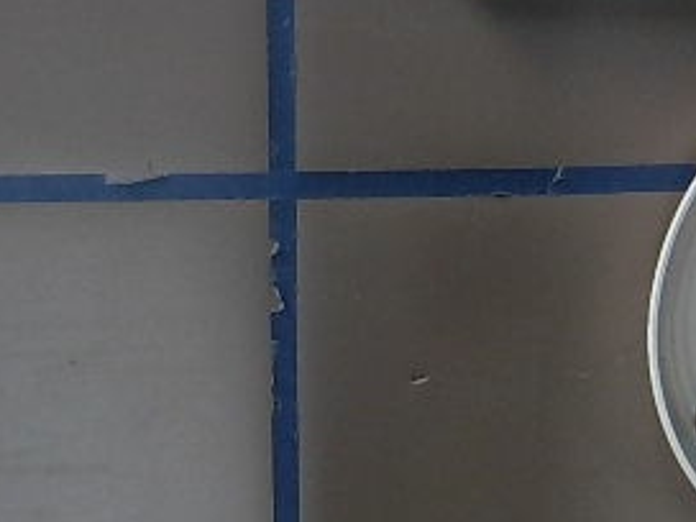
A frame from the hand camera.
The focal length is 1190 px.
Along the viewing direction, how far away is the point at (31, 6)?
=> 43.1 cm.
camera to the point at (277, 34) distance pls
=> 43.6 cm.
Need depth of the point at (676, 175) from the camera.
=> 44.9 cm.
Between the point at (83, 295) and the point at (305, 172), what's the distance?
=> 9.4 cm.
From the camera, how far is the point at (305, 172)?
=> 44.0 cm.
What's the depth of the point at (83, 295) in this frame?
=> 43.9 cm.
